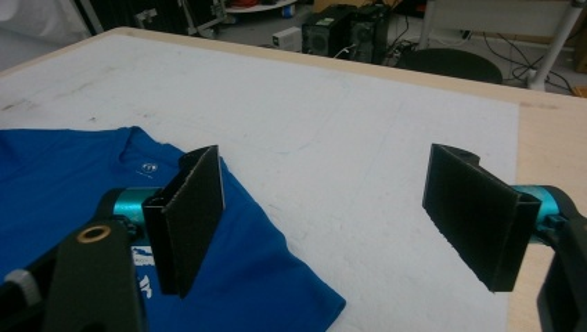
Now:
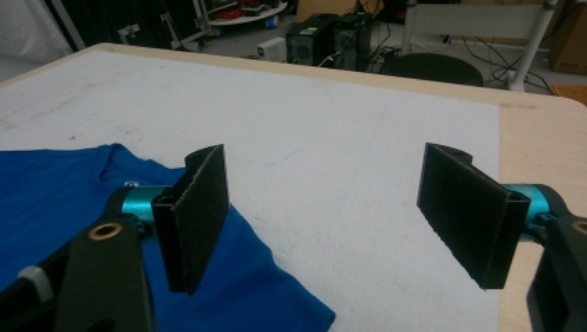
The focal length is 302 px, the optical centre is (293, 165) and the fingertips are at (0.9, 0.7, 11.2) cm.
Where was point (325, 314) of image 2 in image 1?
[335, 301]
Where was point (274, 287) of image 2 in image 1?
[285, 273]
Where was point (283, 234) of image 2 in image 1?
[296, 222]
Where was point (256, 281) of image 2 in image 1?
[269, 266]
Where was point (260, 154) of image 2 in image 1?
[276, 143]
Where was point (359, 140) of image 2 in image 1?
[374, 133]
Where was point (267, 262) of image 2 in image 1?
[280, 249]
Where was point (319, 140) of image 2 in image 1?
[334, 131]
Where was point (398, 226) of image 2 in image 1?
[410, 220]
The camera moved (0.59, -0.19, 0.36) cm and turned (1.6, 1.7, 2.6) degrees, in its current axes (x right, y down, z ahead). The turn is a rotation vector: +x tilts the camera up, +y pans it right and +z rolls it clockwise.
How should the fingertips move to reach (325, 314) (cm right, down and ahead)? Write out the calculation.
In image 1: (335, 301)
Lens distortion: small
Corrected for the turn = (335, 301) rotated by (-1.6, -1.7, -2.6) degrees = (333, 309)
Parallax in x = 333 - 325 = 8 px, too small to triangulate
Depth by eye ≈ 18.9 cm
Right of the camera = (x - centre x) × depth / focal length = (325 - 293) × 18.9 / 302 = 2.0 cm
Down from the camera = (y - centre y) × depth / focal length = (314 - 165) × 18.9 / 302 = 9.3 cm
Offset = (right, down, depth) - fingertips = (2.0, 9.3, 18.9) - (0.9, 0.7, 11.2) = (1.1, 8.6, 7.7) cm
Would the fingertips close on that exact spot? no
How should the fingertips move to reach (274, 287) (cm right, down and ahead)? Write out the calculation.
In image 1: (285, 273)
Lens distortion: small
Corrected for the turn = (285, 273) rotated by (-1.6, -1.7, -2.6) degrees = (281, 283)
Parallax in x = 281 - 274 = 7 px, too small to triangulate
Depth by eye ≈ 20.7 cm
Right of the camera = (x - centre x) × depth / focal length = (274 - 293) × 20.7 / 302 = -1.3 cm
Down from the camera = (y - centre y) × depth / focal length = (287 - 165) × 20.7 / 302 = 8.4 cm
Offset = (right, down, depth) - fingertips = (-1.3, 8.4, 20.7) - (0.9, 0.7, 11.2) = (-2.2, 7.7, 9.5) cm
Would the fingertips close on that exact spot? no
